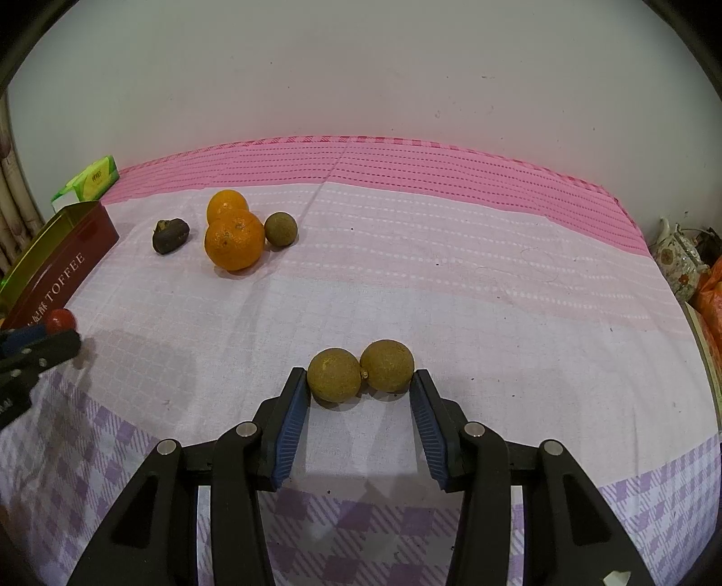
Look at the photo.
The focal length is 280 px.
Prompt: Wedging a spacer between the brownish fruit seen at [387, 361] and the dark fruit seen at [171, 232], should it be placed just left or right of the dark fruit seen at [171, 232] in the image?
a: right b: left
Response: a: right

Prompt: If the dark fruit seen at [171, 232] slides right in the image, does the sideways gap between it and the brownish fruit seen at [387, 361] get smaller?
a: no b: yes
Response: b: yes

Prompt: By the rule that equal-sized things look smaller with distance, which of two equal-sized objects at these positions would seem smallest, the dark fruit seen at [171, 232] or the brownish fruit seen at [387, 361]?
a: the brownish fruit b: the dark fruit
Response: b: the dark fruit

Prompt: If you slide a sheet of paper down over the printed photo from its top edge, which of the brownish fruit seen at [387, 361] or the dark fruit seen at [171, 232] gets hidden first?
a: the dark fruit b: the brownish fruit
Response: a: the dark fruit

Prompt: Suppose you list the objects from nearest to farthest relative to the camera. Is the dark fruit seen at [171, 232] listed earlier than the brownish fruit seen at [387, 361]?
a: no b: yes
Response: a: no

